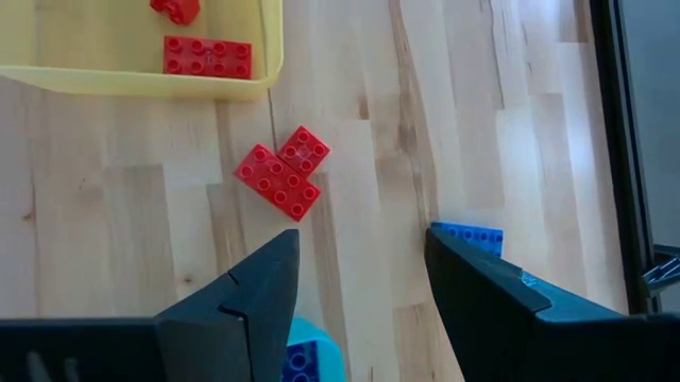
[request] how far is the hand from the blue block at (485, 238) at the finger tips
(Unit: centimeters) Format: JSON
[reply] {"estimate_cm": 23.8}
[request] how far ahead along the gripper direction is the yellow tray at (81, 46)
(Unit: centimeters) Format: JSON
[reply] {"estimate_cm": 18.4}
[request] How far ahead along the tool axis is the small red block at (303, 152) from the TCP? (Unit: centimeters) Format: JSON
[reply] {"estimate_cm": 17.7}
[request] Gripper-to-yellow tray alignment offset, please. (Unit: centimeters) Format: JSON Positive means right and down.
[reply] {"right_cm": -20.4, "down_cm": -6.6}
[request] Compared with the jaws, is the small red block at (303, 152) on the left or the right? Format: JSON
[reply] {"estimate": "left"}
